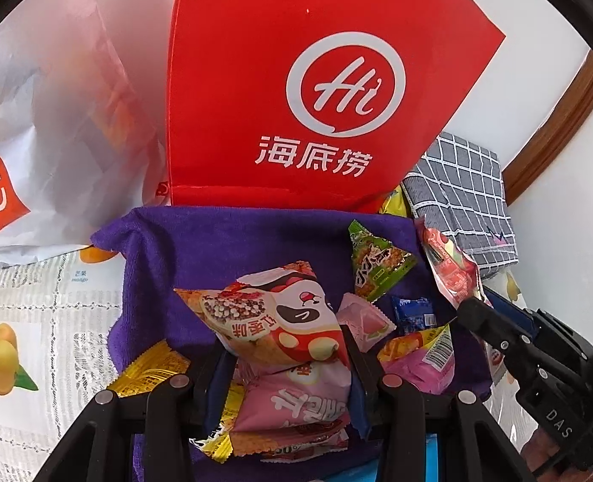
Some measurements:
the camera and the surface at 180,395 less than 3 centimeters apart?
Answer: Nope.
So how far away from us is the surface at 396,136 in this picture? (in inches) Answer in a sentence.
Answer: Along the camera's viewing axis, the surface at 396,136 is 7.7 inches out.
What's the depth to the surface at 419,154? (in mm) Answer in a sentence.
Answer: Looking through the camera, the surface at 419,154 is about 224 millimeters away.
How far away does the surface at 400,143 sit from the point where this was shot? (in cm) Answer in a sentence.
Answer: From the lens, the surface at 400,143 is about 20.4 centimeters away.
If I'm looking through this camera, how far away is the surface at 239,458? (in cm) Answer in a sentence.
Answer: The camera sees the surface at 239,458 at a depth of 12.7 centimeters.
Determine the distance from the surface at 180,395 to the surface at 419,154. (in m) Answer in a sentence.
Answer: The distance from the surface at 180,395 to the surface at 419,154 is 0.259 meters.
